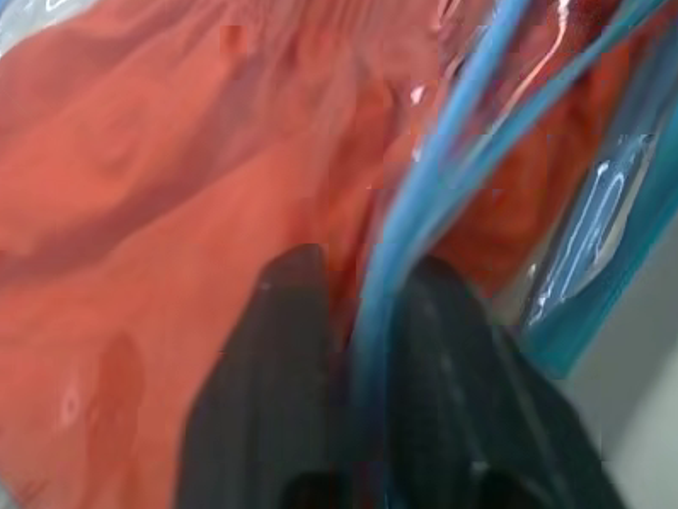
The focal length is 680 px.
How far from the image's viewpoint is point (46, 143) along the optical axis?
0.152m

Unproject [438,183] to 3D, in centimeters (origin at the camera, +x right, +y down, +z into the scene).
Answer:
(1.2, -0.9, 8.6)

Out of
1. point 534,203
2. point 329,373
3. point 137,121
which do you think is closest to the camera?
point 329,373

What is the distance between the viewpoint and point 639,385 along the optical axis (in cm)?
11.2

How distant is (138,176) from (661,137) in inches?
3.74

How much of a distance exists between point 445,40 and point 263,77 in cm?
3.9

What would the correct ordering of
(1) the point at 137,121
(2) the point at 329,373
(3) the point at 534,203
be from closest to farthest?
(2) the point at 329,373 → (3) the point at 534,203 → (1) the point at 137,121

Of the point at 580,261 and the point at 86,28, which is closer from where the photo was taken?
the point at 580,261

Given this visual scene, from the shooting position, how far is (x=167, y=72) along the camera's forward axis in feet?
0.478

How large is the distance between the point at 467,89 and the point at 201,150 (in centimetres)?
5.9

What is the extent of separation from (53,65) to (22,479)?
0.100 metres

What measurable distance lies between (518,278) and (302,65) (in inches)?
2.21

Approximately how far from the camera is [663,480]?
0.107 m

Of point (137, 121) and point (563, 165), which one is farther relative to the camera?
point (137, 121)

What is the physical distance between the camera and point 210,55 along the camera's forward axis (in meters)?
0.141

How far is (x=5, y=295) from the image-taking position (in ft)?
0.462

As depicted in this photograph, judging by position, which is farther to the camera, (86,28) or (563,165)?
(86,28)

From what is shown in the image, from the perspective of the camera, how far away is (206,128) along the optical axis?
0.132 metres

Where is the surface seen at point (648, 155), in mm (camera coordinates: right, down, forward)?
(48, -16, 109)

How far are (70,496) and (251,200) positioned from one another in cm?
5.8

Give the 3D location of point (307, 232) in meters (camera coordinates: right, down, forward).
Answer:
(-0.005, -0.003, 0.101)

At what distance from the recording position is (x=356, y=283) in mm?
87

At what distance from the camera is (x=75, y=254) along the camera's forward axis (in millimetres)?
136
